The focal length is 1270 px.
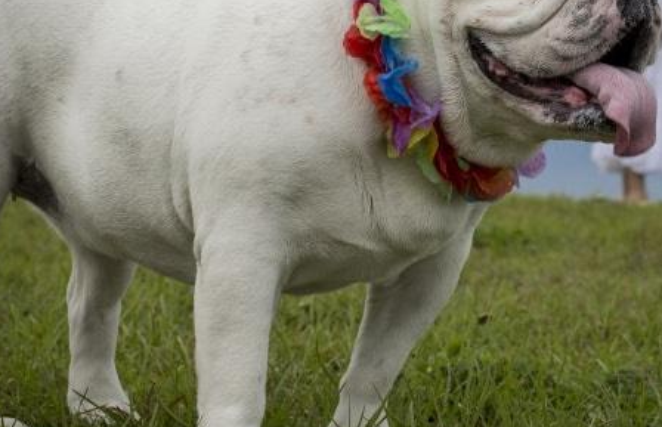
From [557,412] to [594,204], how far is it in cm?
669

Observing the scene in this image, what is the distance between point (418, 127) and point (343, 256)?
389 mm

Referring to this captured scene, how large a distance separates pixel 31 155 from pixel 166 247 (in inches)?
21.8

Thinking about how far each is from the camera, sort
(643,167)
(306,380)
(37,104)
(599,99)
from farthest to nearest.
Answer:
(643,167)
(306,380)
(37,104)
(599,99)

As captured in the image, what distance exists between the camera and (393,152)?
3.05m

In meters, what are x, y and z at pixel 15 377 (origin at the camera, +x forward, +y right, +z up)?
(4.46, -1.09, -0.56)

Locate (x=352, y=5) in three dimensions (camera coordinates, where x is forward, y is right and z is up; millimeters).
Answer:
(3072, 52, 505)

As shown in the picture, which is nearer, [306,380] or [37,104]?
[37,104]

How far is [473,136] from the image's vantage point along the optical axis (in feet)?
10.3

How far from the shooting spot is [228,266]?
120 inches

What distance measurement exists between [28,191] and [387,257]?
127 cm

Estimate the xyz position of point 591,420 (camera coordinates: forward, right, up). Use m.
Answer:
(3.81, 0.78, -0.62)

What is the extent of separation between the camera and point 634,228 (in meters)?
8.99

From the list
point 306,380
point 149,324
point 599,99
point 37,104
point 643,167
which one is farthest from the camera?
point 643,167

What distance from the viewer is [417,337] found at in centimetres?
362

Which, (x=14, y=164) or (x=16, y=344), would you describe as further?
(x=16, y=344)

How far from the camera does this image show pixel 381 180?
10.2ft

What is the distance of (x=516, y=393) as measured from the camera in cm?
419

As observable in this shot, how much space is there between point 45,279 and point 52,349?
144 centimetres

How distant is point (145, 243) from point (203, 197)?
514 mm

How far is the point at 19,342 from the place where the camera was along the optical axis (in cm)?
505

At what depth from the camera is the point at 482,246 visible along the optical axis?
25.8ft

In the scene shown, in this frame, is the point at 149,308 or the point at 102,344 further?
the point at 149,308
